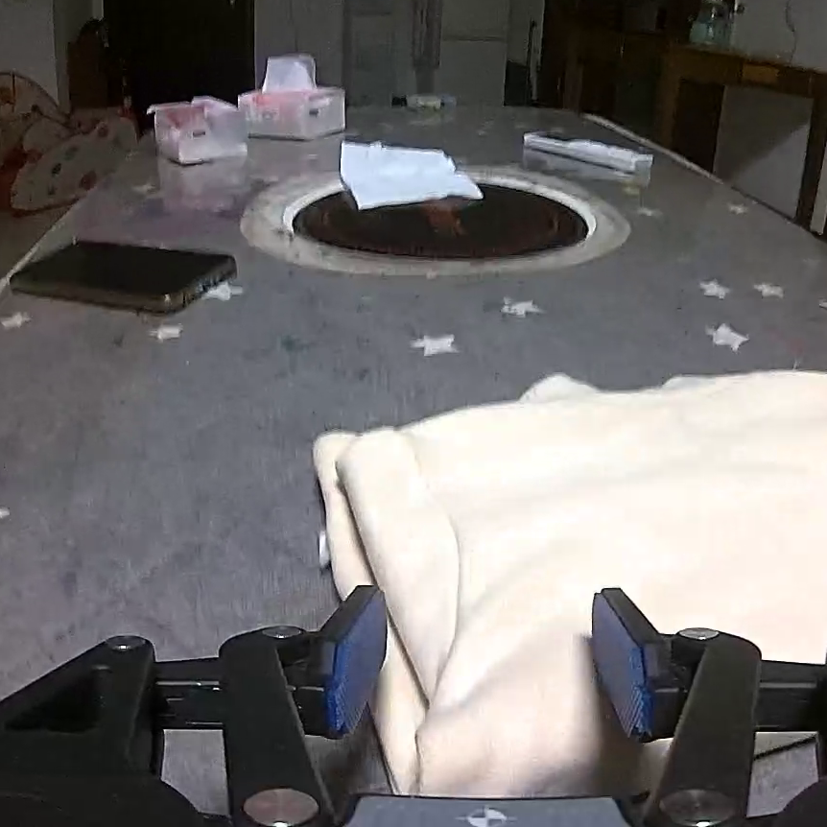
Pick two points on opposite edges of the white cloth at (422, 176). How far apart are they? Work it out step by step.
Real size ≈ 12.7 cm
Endpoints: (338, 175), (471, 178)
Size in pixels = sqrt((471 - 338)^2 + (178 - 175)^2) = 133 px
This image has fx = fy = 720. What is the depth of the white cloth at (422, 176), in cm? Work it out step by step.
Distance = focal length * real size / size in pixels = 720 * 12.7 / 133 = 68.8 cm
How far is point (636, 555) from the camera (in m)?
0.207
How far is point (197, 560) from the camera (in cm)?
22.7
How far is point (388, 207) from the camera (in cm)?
58.9
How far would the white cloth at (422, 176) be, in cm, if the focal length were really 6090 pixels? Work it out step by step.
Distance = focal length * real size / size in pixels = 6090 * 12.7 / 133 = 581.5 cm
